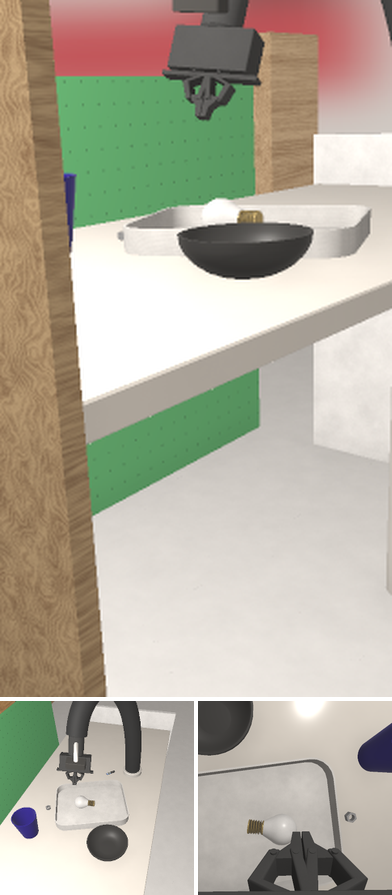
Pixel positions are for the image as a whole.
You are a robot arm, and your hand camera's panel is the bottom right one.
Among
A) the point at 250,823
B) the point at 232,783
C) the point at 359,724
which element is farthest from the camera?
the point at 359,724

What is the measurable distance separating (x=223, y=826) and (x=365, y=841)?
29.1cm

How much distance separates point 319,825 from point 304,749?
0.153m

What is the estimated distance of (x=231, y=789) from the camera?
10.26 inches

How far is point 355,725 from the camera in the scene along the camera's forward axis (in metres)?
0.291

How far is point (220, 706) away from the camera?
9.67 inches

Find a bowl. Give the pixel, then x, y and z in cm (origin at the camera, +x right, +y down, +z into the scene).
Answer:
[205,724], at (-15.8, -12.8, 24.4)

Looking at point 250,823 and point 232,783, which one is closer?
point 250,823

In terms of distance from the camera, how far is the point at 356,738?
0.294 m

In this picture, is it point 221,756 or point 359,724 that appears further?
point 359,724

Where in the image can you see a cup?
(383, 748)

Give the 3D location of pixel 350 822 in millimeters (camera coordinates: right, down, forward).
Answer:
(112, 48, 295)

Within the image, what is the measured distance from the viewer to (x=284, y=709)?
0.267 m

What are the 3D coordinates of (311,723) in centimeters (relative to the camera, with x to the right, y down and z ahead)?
(3.2, -14.4, 27.7)

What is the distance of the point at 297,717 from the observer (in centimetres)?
27.2

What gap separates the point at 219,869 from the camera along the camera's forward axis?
26.9 cm

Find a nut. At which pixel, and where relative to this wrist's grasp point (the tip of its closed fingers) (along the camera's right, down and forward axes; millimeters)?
[352,818], offset (113, 6, 178)

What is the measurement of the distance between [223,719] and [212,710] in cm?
2.4

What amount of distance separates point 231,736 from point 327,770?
0.185 m

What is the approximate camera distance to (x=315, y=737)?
0.920 feet

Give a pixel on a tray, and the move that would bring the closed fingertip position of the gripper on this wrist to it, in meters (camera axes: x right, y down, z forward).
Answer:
(225, 811), offset (-0.135, -0.010, 0.139)

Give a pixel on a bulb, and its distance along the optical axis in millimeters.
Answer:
[274,829], 229 millimeters
